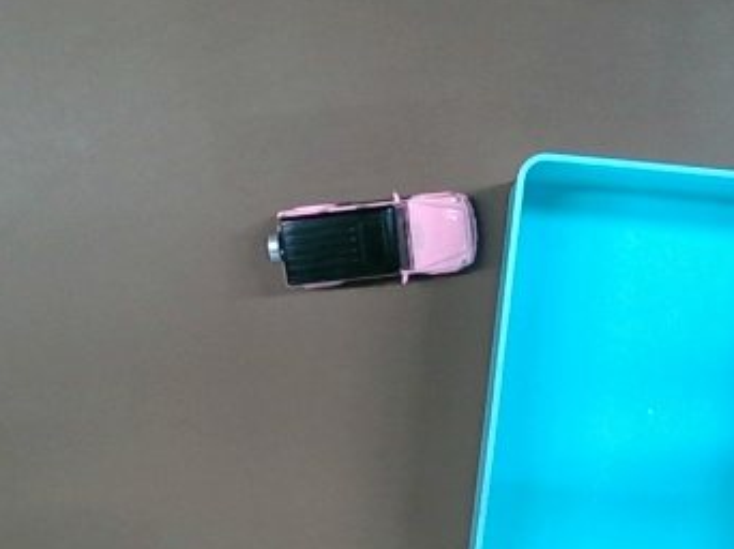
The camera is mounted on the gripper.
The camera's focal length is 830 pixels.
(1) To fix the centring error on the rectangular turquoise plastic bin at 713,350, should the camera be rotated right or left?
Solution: Right
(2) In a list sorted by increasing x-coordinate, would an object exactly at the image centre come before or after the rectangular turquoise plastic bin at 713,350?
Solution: Before
